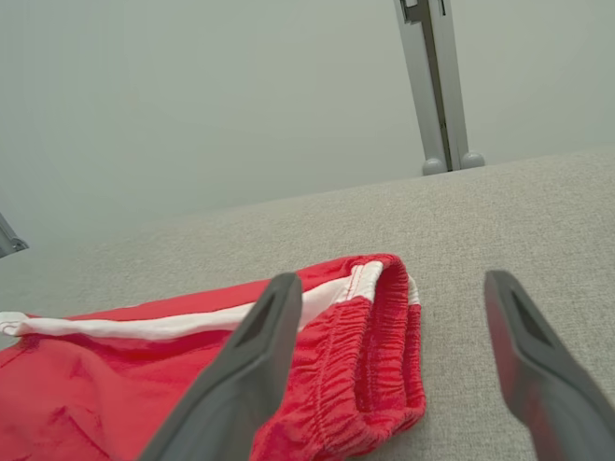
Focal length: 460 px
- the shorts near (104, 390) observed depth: 247 mm
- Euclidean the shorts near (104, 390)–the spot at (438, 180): 328 mm
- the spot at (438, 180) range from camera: 441 mm
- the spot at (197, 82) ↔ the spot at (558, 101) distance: 623 mm
